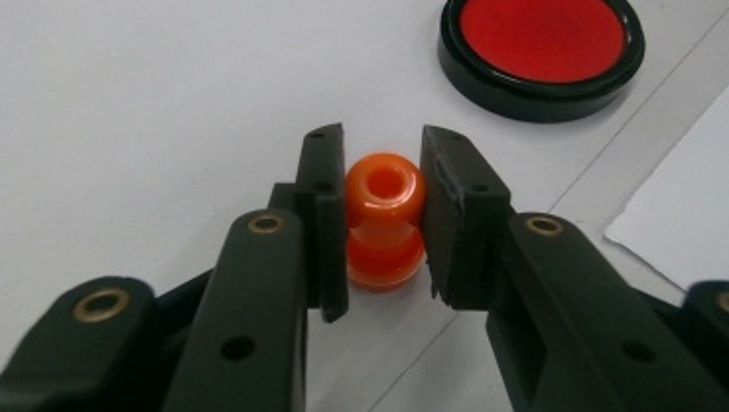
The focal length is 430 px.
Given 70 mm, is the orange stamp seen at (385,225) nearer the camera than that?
no
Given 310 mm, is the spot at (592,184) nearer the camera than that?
yes
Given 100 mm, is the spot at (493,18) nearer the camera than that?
no
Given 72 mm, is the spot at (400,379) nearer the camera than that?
no
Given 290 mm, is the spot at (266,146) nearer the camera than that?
yes
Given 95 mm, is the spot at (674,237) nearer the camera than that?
no
